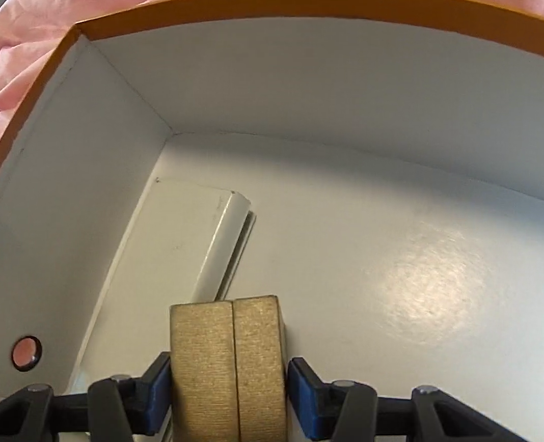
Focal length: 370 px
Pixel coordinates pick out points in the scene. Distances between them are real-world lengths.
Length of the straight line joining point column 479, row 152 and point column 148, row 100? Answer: 19.8 centimetres
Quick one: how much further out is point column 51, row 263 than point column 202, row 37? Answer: 2.9 centimetres
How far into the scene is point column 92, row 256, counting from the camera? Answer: 22.2 centimetres
